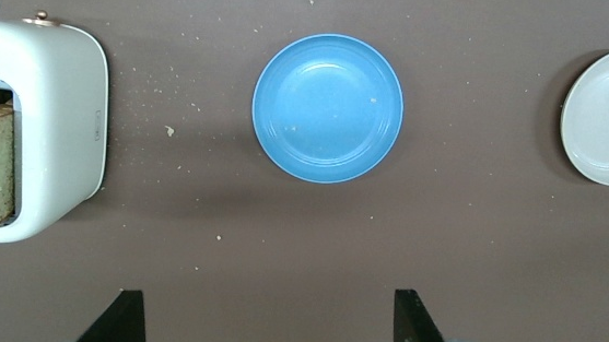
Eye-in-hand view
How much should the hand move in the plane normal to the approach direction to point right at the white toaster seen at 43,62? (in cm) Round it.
It's 23 cm to the left and 11 cm up.
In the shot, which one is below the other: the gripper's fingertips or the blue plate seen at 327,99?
The gripper's fingertips appear below the blue plate seen at 327,99 in the shot.
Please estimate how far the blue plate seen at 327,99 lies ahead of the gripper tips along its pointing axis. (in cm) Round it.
Looks like 42 cm.
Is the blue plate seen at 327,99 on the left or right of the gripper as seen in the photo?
From what I can see, right.
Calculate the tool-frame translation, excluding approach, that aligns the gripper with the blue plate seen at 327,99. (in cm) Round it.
To center the blue plate seen at 327,99 on the tool axis, the gripper moves 5 cm to the right and 8 cm up.
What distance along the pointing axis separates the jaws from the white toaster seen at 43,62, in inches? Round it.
The white toaster seen at 43,62: 10 in.
